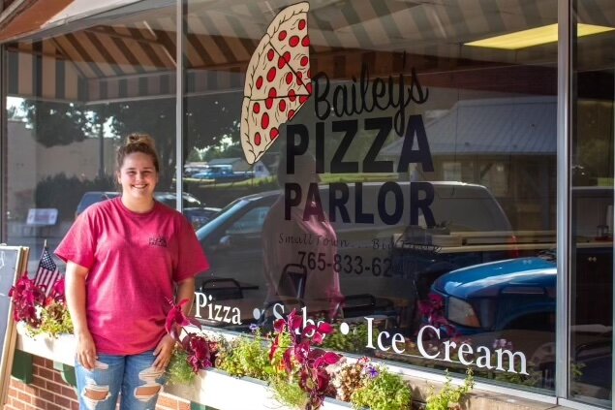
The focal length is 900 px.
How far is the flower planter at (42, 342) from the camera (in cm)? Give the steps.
Edges: (17, 337), (76, 351)
True span: about 34.4 cm
Apparent span = sqrt((76 - 17)^2 + (351 - 337)^2) = 61 px
Distance = focal length * true span / apparent span = 900 * 34.4 / 61 = 507.5 cm
